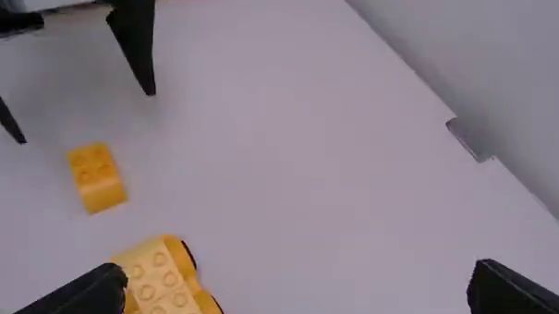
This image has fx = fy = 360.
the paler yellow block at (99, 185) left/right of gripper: left
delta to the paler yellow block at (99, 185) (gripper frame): left: 160 mm, down: 79 mm, forward: 178 mm
